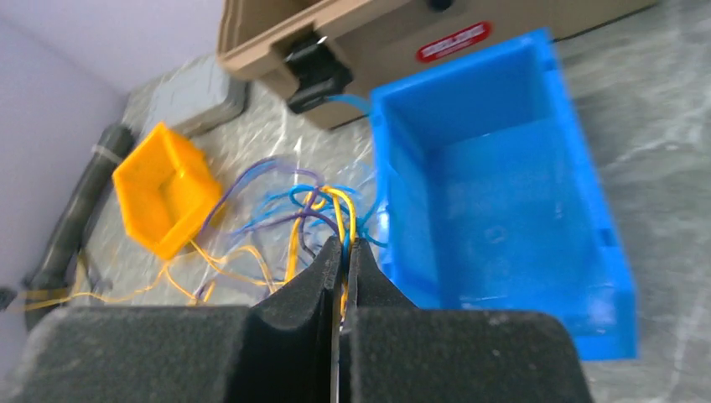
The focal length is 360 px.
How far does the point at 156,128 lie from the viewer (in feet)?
1.836

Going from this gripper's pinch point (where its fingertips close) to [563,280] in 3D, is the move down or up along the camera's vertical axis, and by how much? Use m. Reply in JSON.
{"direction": "down", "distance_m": 0.050}

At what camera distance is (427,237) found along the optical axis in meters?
0.362

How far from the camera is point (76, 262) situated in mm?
671

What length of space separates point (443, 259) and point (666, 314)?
17.7 centimetres

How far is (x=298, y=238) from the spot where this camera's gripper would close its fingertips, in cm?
31.8

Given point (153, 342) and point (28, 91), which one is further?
point (28, 91)

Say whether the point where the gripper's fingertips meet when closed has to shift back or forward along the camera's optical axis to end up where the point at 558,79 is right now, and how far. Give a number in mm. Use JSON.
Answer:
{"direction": "forward", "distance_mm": 113}

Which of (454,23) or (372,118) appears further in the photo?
(454,23)

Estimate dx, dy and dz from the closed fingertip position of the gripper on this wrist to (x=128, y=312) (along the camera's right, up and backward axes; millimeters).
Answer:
(-16, 8, 116)

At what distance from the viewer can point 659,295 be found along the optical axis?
27.9 cm

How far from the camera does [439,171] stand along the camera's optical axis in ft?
1.311

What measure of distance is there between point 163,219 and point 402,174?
426 millimetres

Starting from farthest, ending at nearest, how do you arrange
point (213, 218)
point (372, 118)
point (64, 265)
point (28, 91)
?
point (28, 91) > point (64, 265) > point (213, 218) > point (372, 118)

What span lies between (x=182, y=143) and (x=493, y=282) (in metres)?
0.486

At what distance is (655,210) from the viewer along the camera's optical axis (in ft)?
0.985

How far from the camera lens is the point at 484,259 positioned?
0.346 metres

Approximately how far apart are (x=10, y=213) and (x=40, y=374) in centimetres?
86.1

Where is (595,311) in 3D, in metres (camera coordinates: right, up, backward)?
(0.189, -0.090, -0.291)

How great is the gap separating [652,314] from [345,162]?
341mm

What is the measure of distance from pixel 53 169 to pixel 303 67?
26.20 inches

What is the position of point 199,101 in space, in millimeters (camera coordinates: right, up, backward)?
(-268, 162, -595)

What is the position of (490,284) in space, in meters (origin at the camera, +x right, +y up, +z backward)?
(0.118, -0.078, -0.335)

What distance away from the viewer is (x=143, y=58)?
762 millimetres

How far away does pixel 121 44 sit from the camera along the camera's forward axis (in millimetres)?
730

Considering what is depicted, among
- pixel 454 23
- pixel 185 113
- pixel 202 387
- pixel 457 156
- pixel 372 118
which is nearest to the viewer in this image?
pixel 202 387

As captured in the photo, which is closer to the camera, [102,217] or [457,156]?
[457,156]
